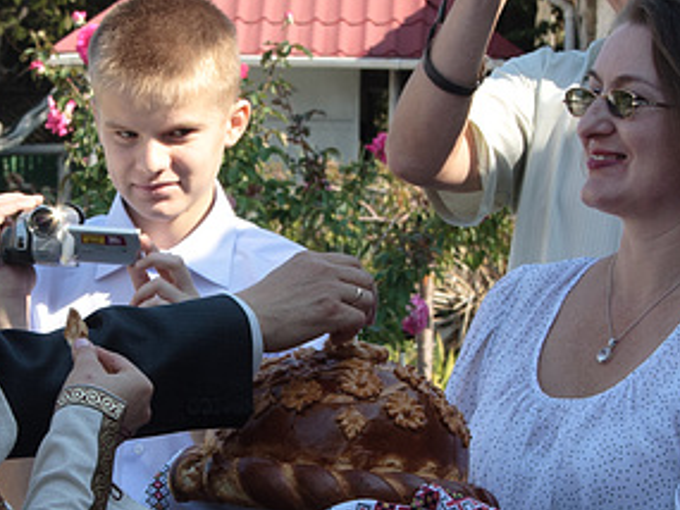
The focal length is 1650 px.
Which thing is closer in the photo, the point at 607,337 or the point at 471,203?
the point at 607,337

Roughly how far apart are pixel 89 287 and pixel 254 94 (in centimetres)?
748

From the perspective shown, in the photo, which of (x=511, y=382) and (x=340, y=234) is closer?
(x=511, y=382)

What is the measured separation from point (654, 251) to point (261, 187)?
21.2ft

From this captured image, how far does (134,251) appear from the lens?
9.84 ft

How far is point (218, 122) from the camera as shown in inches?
139

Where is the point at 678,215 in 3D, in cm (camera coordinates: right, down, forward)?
(54, -6, 270)

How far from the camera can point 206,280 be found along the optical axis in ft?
11.2

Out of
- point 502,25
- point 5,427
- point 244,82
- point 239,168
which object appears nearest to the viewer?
point 5,427

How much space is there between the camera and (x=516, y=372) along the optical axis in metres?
2.75

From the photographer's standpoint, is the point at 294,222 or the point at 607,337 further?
the point at 294,222

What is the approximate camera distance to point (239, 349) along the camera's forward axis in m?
2.45

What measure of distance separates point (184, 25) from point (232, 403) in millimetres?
1385

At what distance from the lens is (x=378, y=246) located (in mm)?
9925

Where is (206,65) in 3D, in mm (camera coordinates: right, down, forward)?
(-284, -402, 3532)

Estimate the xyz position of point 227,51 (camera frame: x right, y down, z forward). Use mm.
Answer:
(-245, -442, 3620)

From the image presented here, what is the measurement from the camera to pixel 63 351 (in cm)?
237

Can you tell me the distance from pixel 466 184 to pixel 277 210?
5.82 meters

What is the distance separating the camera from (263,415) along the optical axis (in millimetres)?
2460

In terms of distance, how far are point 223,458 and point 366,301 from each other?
331 millimetres

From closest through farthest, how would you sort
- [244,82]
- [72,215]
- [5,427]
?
[5,427], [72,215], [244,82]

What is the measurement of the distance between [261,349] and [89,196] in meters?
6.81

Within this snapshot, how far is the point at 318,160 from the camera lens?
9778mm
